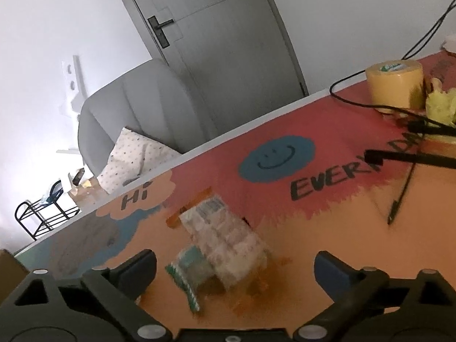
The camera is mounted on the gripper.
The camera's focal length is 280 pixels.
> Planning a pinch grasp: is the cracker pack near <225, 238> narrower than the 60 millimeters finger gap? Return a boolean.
True
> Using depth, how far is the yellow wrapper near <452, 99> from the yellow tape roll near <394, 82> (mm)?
81
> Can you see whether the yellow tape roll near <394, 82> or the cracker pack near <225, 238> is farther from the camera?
yellow tape roll
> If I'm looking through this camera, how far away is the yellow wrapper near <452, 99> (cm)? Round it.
20
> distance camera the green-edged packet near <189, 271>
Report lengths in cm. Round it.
22
